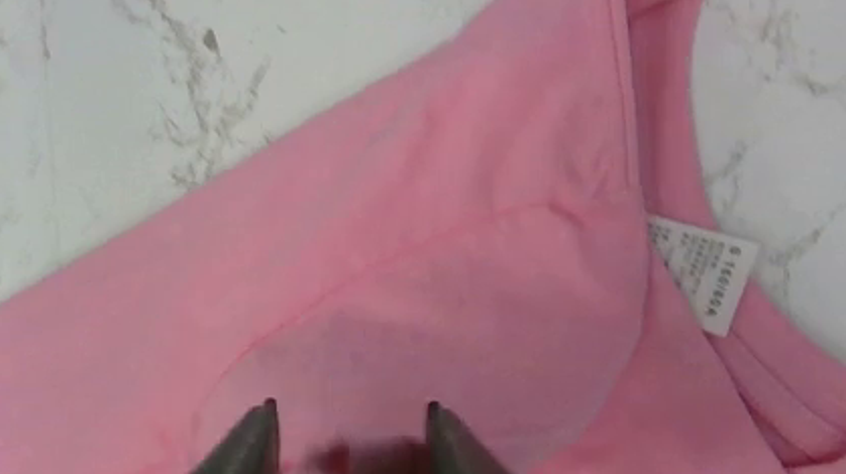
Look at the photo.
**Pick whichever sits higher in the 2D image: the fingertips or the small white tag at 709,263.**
the small white tag at 709,263

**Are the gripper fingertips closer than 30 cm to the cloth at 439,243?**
yes

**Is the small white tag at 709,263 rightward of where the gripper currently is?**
yes

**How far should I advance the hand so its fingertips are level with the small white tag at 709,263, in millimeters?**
90 mm

